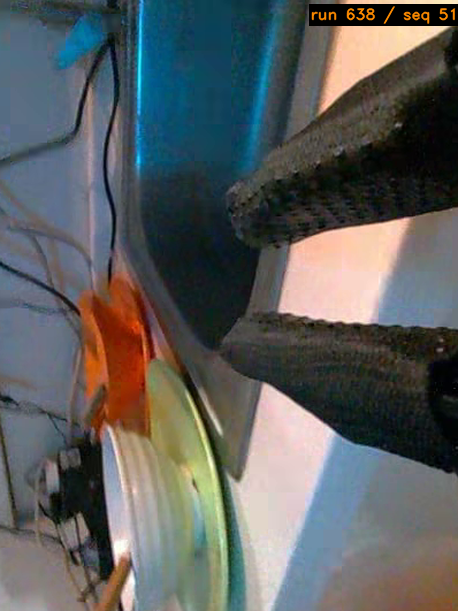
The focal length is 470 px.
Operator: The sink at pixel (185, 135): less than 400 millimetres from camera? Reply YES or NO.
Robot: NO
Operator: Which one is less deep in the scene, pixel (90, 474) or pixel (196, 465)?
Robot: pixel (196, 465)
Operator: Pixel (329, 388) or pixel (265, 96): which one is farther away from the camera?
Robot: pixel (265, 96)
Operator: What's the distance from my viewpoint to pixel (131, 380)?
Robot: approx. 540 millimetres
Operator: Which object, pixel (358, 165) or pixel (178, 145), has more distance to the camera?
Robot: pixel (178, 145)
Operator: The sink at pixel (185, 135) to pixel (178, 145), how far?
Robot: approx. 15 millimetres
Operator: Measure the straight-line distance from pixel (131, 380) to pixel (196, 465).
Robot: approx. 183 millimetres
